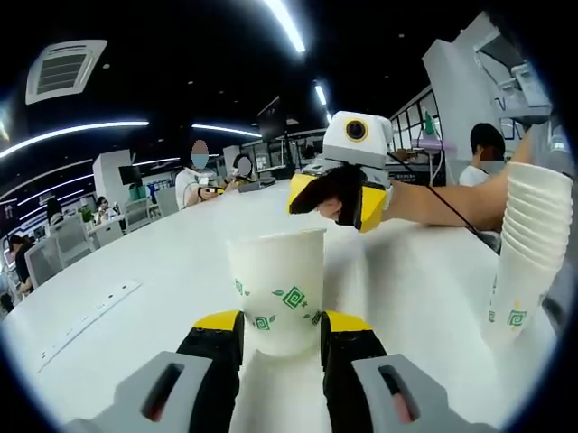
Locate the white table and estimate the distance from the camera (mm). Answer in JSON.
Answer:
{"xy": [145, 271], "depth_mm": 292}

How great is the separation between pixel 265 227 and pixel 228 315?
35.0 centimetres

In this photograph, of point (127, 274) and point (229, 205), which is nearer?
point (127, 274)

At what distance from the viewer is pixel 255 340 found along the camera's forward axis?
126 mm

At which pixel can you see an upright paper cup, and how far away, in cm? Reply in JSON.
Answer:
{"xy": [276, 287], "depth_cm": 10.4}

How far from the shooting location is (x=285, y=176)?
194.3cm

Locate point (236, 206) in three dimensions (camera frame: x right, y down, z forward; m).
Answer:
(-0.218, -0.086, 0.790)

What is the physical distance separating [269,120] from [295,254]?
6.244 ft

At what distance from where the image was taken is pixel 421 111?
11.621 ft

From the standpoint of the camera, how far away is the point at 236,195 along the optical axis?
46.50 inches

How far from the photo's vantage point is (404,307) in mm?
143

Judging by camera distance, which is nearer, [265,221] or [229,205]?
[265,221]

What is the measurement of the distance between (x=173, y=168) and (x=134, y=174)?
2.956m

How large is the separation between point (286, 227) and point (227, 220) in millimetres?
239

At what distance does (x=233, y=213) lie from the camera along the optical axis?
66.1 centimetres

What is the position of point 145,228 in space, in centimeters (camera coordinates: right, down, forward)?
(-66.4, 1.1, 71.9)

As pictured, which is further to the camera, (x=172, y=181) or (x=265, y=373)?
(x=172, y=181)

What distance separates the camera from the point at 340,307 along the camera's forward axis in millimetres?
167

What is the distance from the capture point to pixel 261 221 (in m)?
0.499
